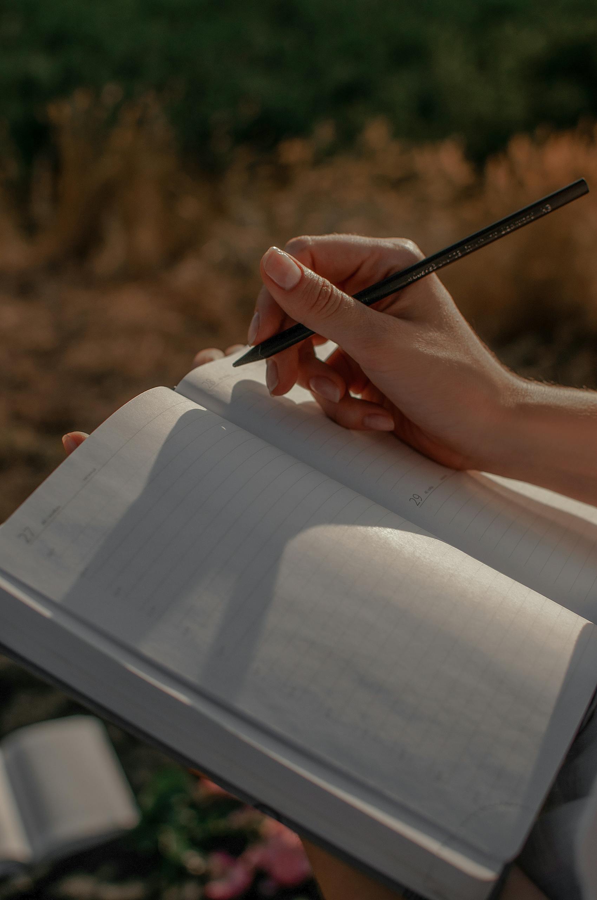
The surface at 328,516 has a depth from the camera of 12.8 in.
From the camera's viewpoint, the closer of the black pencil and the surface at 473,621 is the surface at 473,621.
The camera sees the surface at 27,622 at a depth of 11.9 in.
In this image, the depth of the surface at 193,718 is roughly 11.4 in.
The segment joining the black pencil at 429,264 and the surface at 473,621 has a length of 6.2 in.
